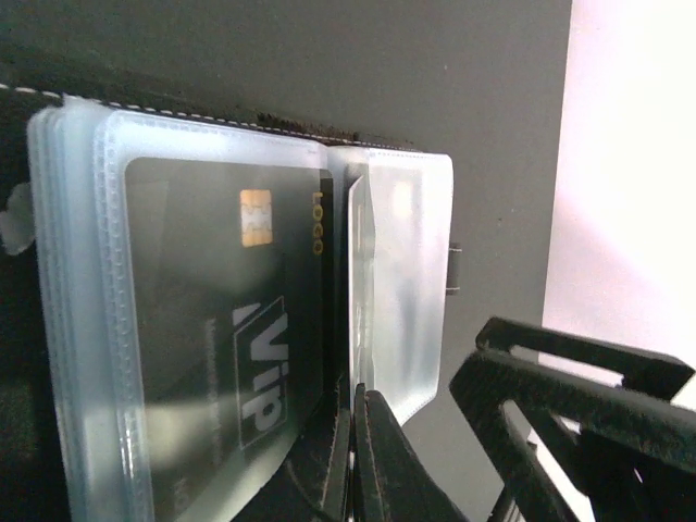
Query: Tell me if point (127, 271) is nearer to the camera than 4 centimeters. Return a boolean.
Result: false
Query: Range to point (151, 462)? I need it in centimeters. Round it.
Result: 7 centimeters
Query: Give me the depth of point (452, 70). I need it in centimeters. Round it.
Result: 20 centimeters
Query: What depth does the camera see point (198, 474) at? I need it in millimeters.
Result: 80 millimeters
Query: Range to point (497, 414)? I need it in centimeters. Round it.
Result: 11 centimeters
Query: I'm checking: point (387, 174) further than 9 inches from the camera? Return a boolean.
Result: false
